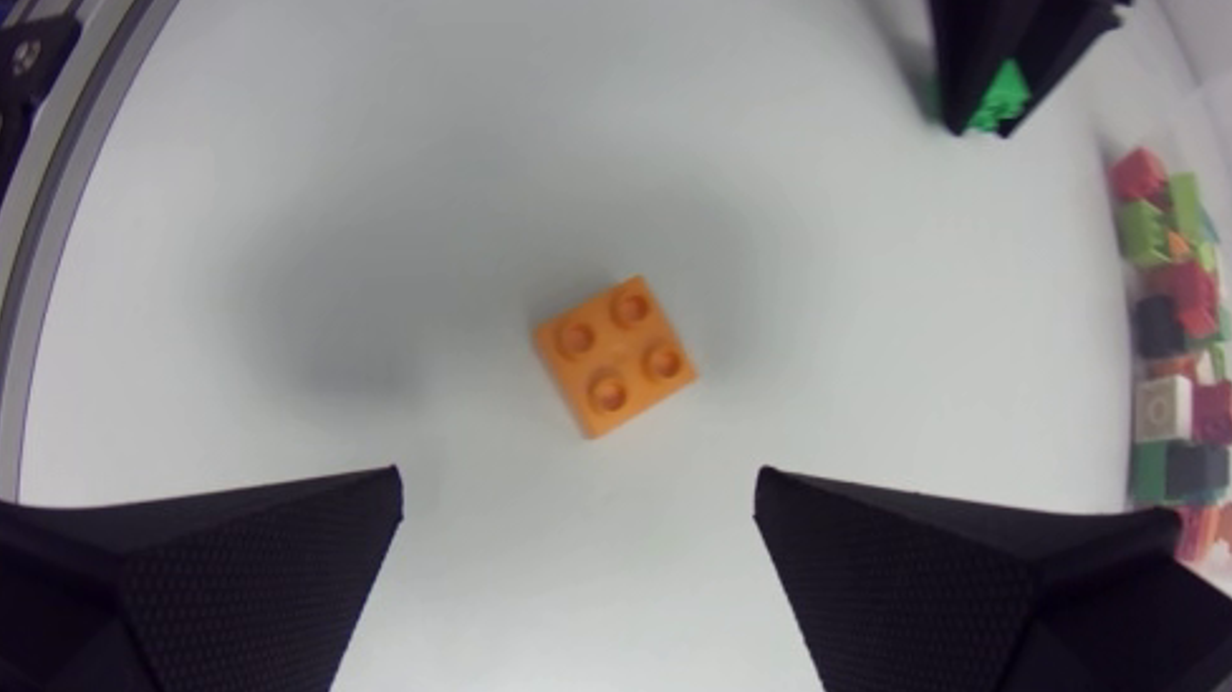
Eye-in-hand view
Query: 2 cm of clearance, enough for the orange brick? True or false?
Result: false
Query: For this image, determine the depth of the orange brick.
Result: approximately 14.5 cm
